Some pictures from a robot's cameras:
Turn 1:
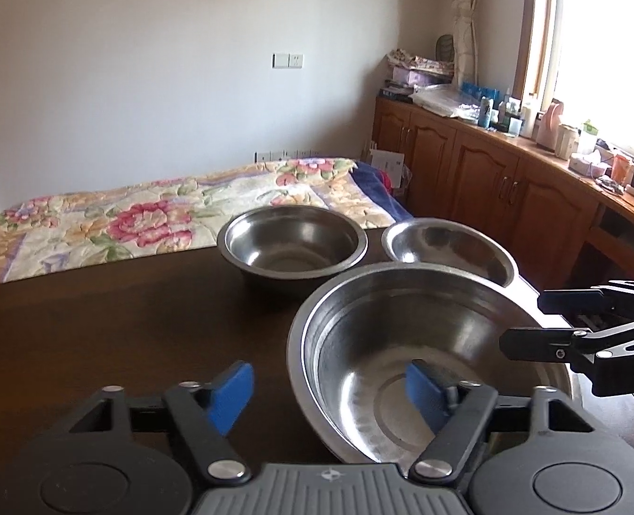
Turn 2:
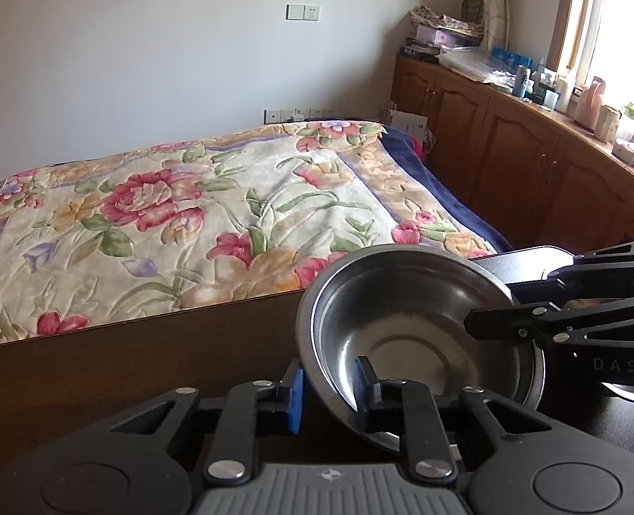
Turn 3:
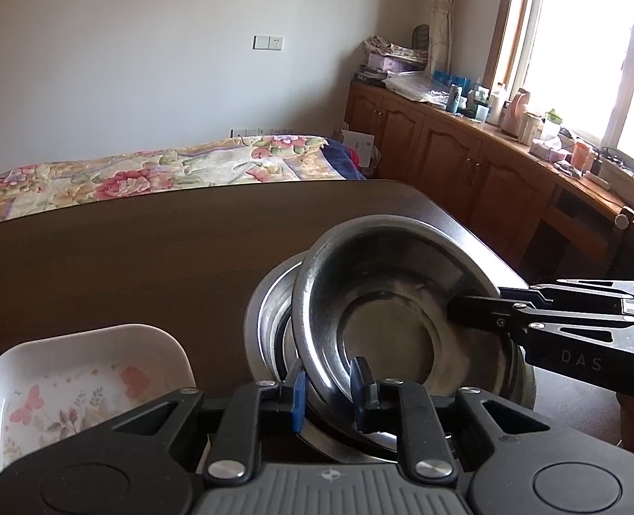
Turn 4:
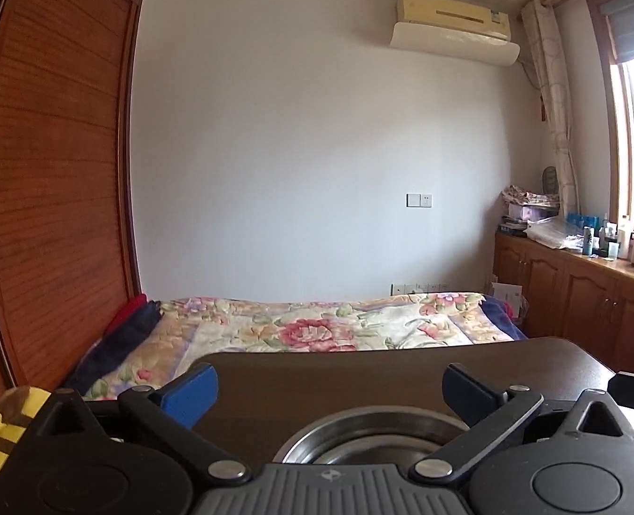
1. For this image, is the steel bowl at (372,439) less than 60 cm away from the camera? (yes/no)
yes
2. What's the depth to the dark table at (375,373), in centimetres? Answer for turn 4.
46.9
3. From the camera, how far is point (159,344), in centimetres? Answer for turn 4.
98.7
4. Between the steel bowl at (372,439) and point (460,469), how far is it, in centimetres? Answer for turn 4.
22.4
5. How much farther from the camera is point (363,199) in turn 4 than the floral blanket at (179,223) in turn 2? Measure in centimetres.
141.0
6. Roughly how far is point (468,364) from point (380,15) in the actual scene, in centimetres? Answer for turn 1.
211.8
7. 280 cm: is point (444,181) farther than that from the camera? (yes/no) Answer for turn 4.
no
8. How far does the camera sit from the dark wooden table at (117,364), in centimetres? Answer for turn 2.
17.2
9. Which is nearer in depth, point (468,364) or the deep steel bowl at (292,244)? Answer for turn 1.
point (468,364)
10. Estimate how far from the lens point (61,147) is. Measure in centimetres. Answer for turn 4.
75.6
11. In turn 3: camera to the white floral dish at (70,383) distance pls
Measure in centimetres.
16.6
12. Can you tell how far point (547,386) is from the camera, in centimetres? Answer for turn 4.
38.9
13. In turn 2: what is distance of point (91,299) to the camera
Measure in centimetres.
53.0
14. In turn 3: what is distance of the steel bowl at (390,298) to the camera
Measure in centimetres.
19.9
